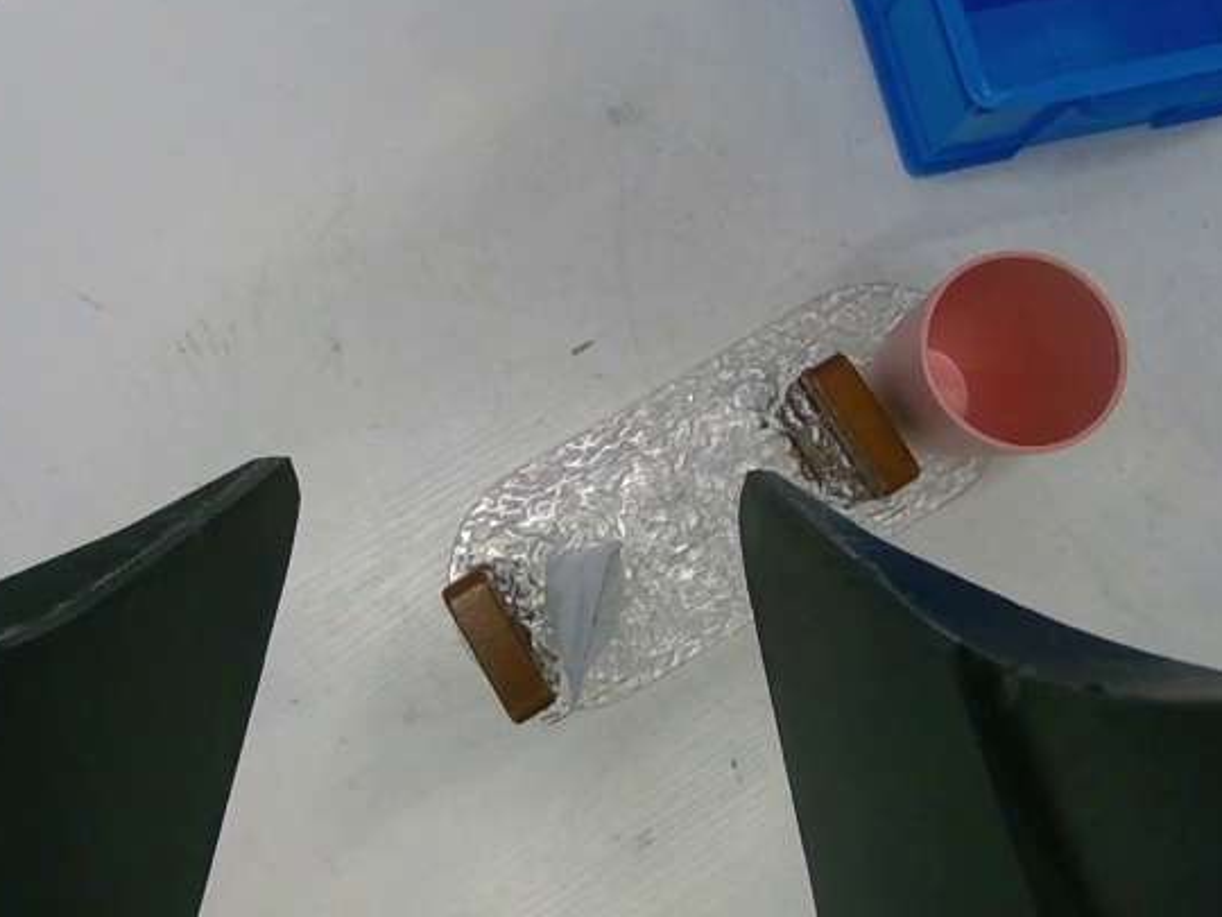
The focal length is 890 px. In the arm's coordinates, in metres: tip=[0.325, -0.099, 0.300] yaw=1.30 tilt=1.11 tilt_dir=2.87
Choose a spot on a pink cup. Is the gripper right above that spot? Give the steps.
Pink cup: pixel (1008, 363)
Going straight down, the gripper lands at: (546, 554)
Offset right in the picture: about 0.210 m
Offset up in the picture: about 0.085 m
Picture right, in the arm's axes = (cos(yaw), sin(yaw)) = (cos(1.30), sin(1.30)) = (0.267, 0.964)
Picture up, in the arm's axes = (-sin(yaw), cos(yaw)) = (-0.964, 0.267)
Move = offset right * picture right + offset up * picture up = 0.210 * (0.267, 0.964) + 0.085 * (-0.964, 0.267) = (-0.026, 0.225) m
Goal = tip + move = (0.325, -0.099) + (-0.026, 0.225) = (0.299, 0.126) m
Distance to move = sqrt((-0.026)^2 + 0.225^2) = 0.226 m
Lined up (within 0.02 m)? 0.226 >= 0.02, so no
